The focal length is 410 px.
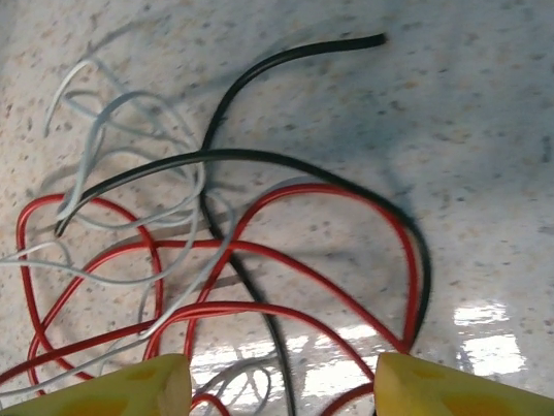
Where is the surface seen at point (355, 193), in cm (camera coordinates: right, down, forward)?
(2.6, -0.5, 13.6)

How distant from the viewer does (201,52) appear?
0.141m

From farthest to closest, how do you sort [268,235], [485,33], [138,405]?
1. [268,235]
2. [485,33]
3. [138,405]

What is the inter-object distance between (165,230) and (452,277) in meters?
0.106

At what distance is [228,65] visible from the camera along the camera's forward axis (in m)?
0.140

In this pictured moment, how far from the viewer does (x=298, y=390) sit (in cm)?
15.7

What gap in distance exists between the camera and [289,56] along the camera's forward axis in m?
0.134

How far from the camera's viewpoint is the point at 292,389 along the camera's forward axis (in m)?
0.156

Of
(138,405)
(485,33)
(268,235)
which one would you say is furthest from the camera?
(268,235)

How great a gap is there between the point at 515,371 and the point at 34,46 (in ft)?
0.695

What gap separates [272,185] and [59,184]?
0.089 metres

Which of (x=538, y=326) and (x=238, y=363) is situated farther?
(x=238, y=363)

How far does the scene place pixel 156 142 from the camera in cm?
15.1

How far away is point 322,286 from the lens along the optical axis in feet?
0.481

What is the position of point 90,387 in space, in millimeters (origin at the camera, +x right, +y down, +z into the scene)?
(-35, 33, 73)

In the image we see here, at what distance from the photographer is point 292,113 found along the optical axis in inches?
5.43

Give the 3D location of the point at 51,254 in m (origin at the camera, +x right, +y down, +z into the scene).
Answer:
(-0.097, 0.020, 0.171)

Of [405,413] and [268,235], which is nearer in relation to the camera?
[405,413]

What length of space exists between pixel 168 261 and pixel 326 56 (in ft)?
0.313

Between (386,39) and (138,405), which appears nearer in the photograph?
(138,405)

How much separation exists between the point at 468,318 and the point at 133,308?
130 millimetres

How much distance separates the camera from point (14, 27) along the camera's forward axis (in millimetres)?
155

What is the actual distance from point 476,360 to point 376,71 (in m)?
0.105
